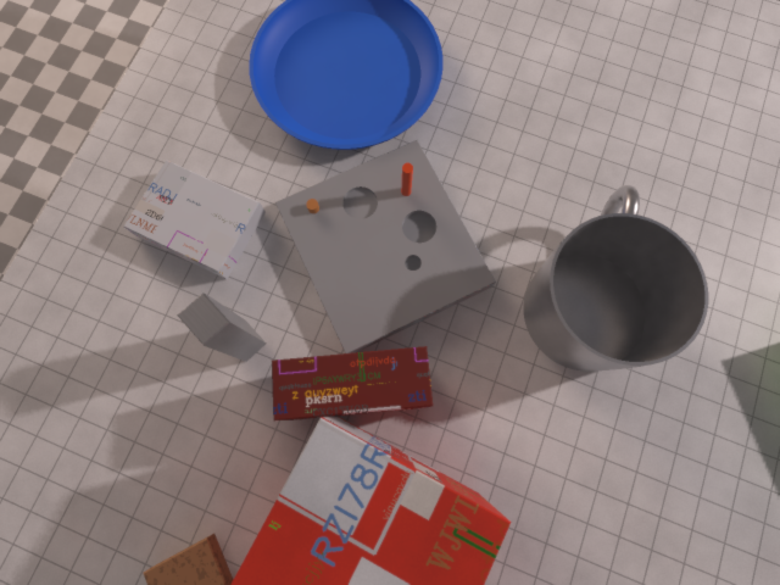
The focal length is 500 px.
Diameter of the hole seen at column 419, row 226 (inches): 1.0
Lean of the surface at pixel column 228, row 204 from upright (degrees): 90
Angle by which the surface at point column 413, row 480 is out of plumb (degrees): 90
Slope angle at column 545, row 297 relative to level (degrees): 89
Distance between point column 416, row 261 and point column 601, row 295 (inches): 5.2
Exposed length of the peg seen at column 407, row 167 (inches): 1.4
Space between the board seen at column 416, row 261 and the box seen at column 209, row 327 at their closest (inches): 1.9
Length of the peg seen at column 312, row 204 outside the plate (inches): 0.3
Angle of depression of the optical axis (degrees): 76
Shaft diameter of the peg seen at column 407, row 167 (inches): 0.3
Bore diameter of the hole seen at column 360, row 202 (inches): 1.0
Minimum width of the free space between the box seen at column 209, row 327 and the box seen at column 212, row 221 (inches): 1.3
